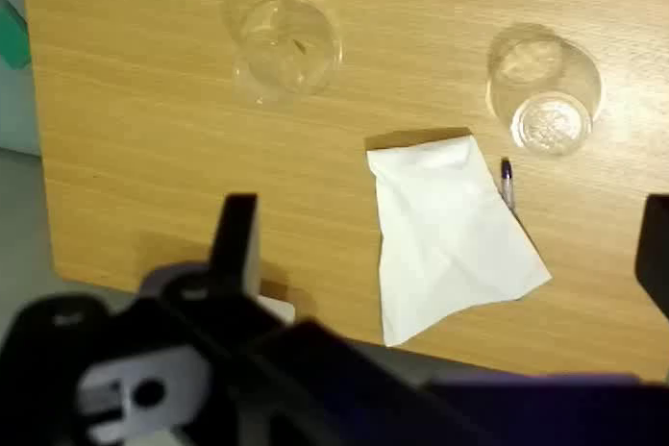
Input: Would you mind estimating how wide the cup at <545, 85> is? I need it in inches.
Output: 3.5in.
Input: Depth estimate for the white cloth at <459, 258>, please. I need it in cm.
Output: 66.7cm.
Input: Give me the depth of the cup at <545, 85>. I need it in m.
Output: 0.582m.
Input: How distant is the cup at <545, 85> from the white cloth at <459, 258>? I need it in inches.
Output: 7.3in.
